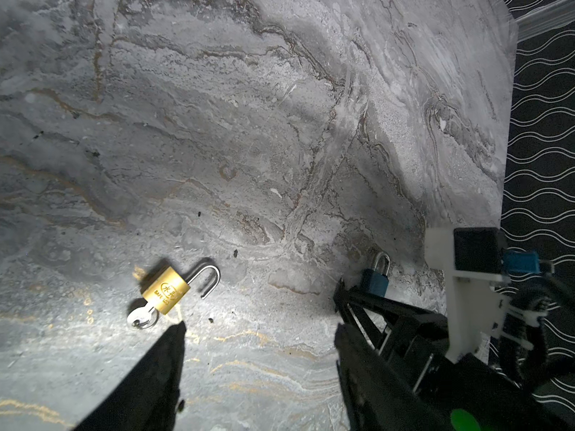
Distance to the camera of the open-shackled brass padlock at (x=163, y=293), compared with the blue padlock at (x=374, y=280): closer.
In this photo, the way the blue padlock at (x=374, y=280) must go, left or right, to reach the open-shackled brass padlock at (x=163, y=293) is left.
